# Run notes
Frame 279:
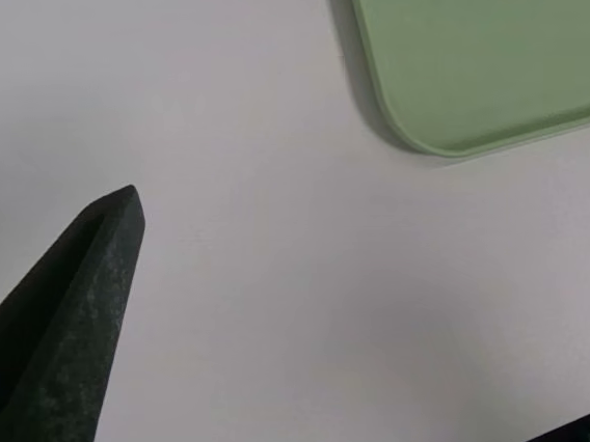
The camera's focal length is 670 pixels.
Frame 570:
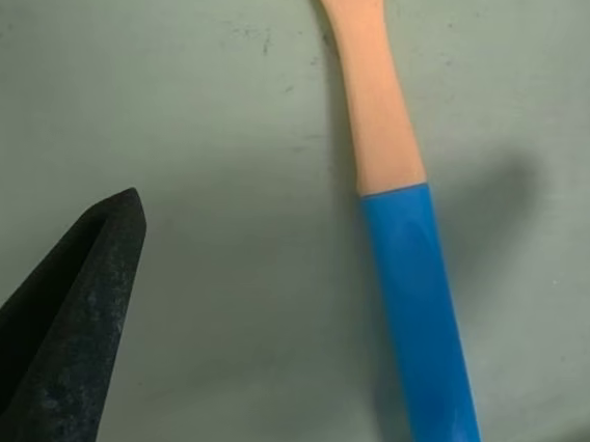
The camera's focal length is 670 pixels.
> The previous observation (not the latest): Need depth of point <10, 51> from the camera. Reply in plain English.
The camera is separated from point <10, 51> by 25.9 cm.
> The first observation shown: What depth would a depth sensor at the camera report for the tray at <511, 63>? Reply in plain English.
Relative to the camera, the tray at <511, 63> sits at a depth of 30.9 cm.
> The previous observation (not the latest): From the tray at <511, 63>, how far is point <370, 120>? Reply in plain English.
The estimated distance from point <370, 120> to the tray at <511, 63> is 7.6 cm.
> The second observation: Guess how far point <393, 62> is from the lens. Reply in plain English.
The distance between the camera and point <393, 62> comes out to 14.6 cm.
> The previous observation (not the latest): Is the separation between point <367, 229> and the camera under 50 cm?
Yep.
